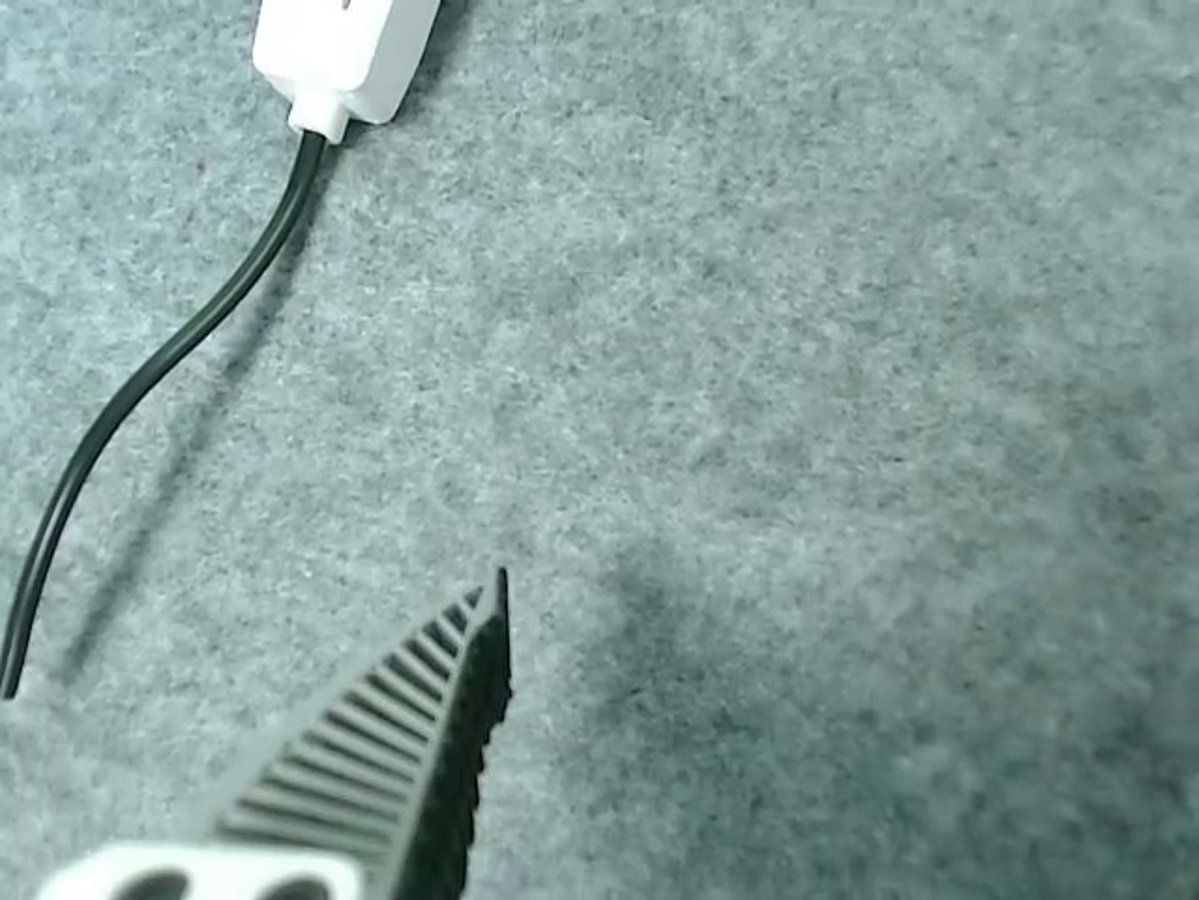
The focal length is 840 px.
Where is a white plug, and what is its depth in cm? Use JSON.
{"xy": [343, 57], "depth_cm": 17.4}
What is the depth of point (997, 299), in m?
0.157
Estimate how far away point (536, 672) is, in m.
0.151
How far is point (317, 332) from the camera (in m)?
0.177
